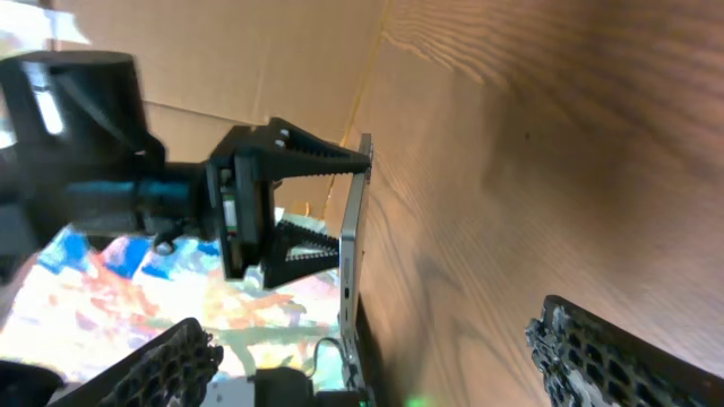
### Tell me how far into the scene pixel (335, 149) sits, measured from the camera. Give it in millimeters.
261 millimeters.

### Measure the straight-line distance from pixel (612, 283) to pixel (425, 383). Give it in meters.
Looks like 0.241 meters.

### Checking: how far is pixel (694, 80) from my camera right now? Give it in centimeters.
Approximately 20.1 centimeters.

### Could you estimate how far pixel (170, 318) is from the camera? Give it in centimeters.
Depth: 106.9 centimeters.

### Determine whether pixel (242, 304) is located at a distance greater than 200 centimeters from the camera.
Nope.

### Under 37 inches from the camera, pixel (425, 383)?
Yep.

